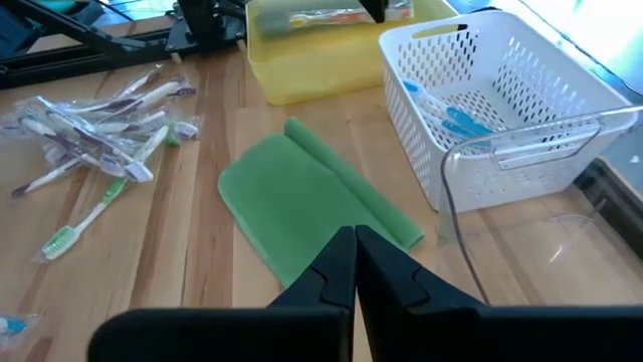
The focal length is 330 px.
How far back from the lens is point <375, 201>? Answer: 29.1 centimeters
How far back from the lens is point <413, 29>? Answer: 34.3 centimeters
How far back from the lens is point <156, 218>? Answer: 32.1 centimeters
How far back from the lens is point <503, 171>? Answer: 23.2 centimeters
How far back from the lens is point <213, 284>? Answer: 27.1 centimeters
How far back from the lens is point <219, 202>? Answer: 32.6 centimeters
